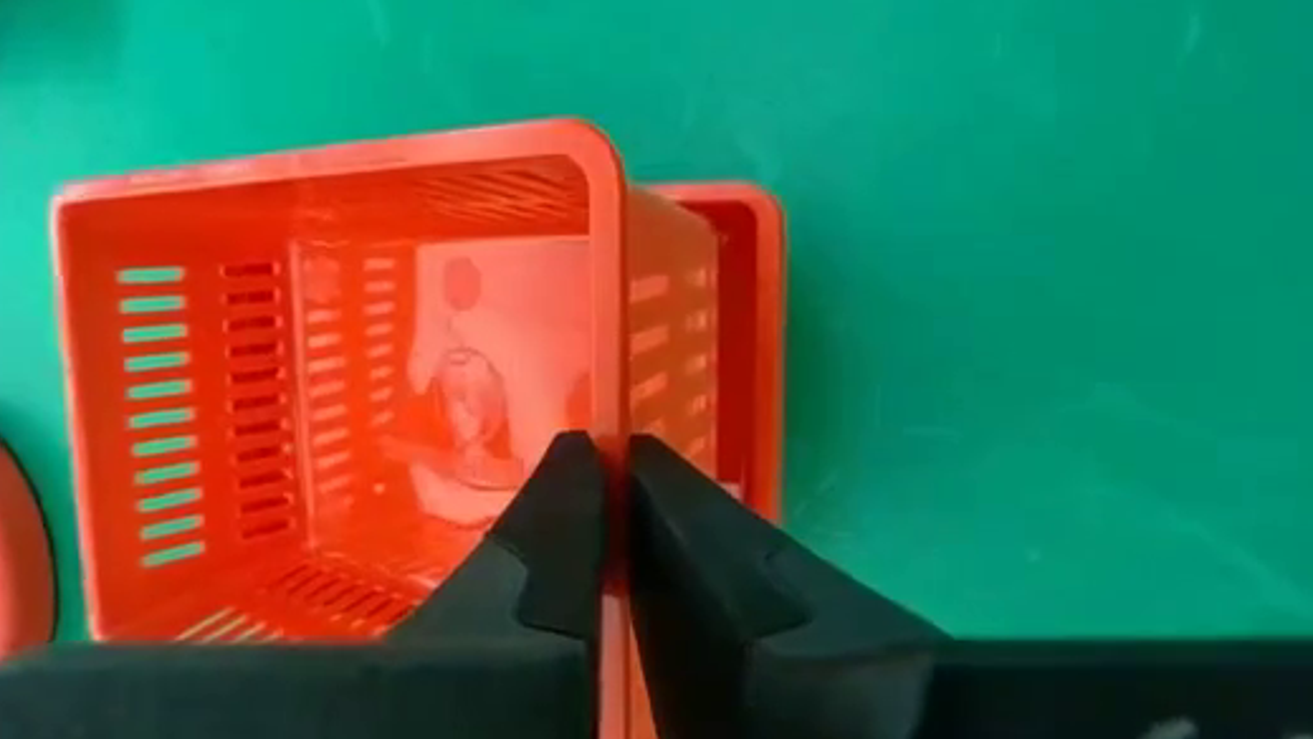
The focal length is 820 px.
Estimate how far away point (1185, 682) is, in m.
0.034
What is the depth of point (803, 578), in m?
0.066
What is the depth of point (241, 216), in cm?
18.3
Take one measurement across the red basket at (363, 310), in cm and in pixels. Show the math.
Real size ≈ 16.1 cm
Edge pixels: (71, 423), (778, 343)
Size in pixels = sqrt((778 - 71)^2 + (423 - 343)^2) = 712 px
